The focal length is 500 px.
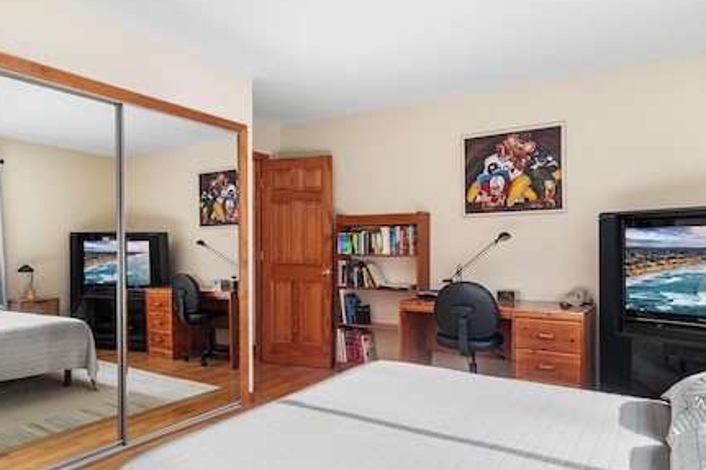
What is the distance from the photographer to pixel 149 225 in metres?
3.05

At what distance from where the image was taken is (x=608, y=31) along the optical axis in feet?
10.4

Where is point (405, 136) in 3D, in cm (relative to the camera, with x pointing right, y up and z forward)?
(47, 88, 461)

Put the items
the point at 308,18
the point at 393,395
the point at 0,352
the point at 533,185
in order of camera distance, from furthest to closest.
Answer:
the point at 533,185
the point at 308,18
the point at 0,352
the point at 393,395

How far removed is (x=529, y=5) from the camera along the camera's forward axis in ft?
9.22

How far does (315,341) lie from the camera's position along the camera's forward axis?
4640 mm

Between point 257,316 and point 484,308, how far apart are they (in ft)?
7.93

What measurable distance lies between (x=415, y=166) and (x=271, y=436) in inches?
133

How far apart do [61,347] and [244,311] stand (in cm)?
127

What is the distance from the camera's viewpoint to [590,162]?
383cm

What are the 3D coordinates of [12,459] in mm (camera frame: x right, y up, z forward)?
(-1732, -1141, 2418)

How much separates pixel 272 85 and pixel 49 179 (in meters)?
1.92

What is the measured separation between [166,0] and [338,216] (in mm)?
2497

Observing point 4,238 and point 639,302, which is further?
point 639,302

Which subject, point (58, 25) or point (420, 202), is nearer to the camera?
point (58, 25)

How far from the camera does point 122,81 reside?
9.47 ft

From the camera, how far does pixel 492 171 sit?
165 inches

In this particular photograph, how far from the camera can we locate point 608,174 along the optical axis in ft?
12.4

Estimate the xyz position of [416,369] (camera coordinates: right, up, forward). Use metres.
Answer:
(0.30, -0.64, 2.38)

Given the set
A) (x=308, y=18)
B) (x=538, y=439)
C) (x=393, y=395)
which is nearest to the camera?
(x=538, y=439)

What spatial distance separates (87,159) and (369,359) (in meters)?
2.89

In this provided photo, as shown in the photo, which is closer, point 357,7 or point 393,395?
point 393,395

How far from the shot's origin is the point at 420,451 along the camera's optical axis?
141 centimetres
